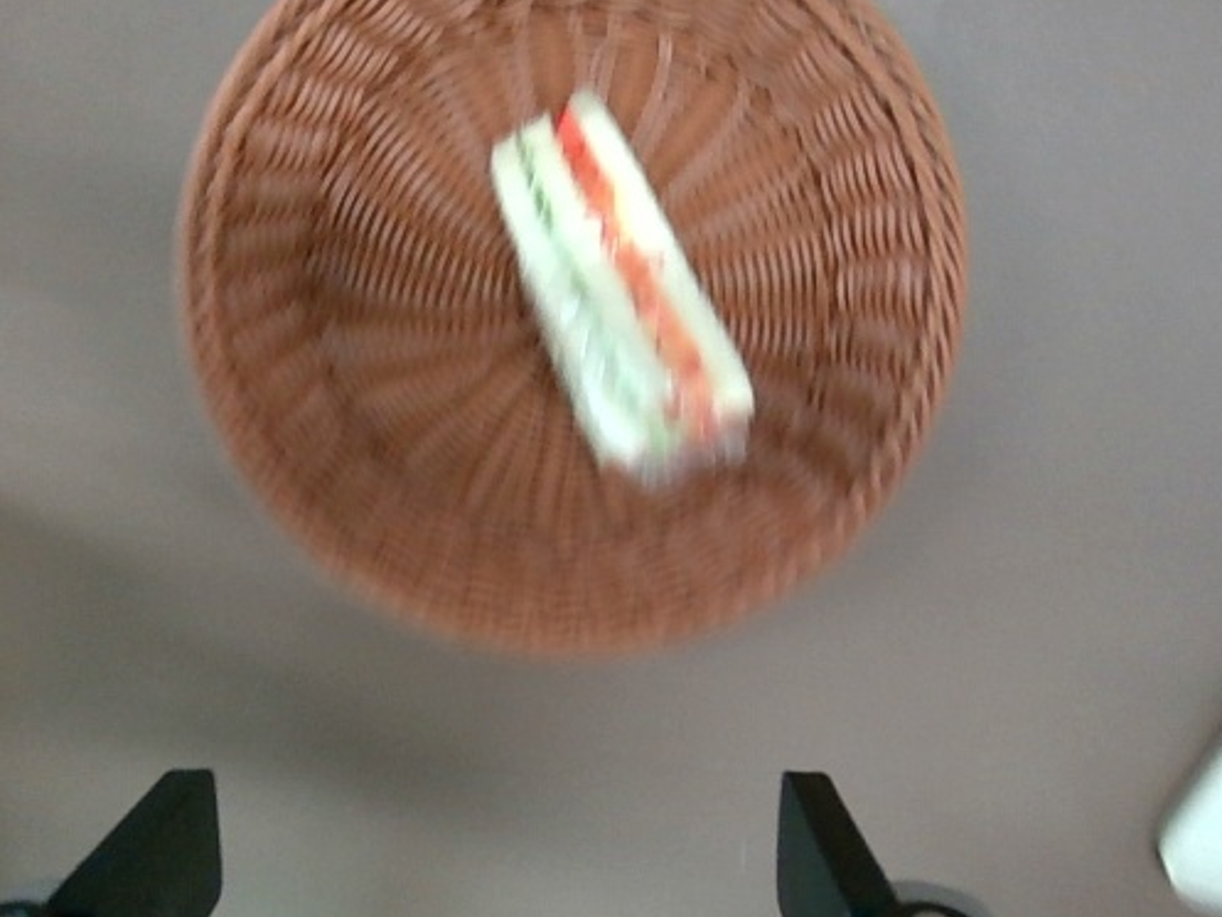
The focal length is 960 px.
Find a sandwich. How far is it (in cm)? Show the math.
Pixel: (620, 283)
Opposite edges: (543, 332), (686, 261)
Size in the image = √((686 - 543)² + (332 - 261)²) = 160 px
Physical size ≈ 5.5 cm
Distance from the camera = focal length · physical size / size in the image = 960 · 5.5 / 160 = 33.0 cm
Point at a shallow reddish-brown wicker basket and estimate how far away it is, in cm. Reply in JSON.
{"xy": [350, 369], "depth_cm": 40.7}
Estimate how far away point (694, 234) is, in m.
0.386
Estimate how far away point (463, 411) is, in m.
0.410
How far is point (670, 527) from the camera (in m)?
0.428
